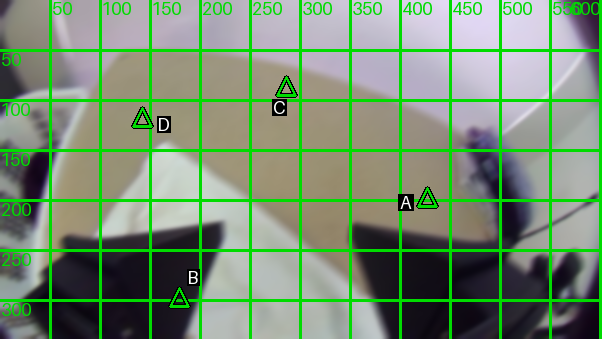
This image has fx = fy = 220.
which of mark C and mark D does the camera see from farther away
Probably mark C.
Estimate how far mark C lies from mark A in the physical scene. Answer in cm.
35.1 cm
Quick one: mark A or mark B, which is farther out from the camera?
Mark A is deeper.
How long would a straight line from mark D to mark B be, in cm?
Roughly 30.0 cm.
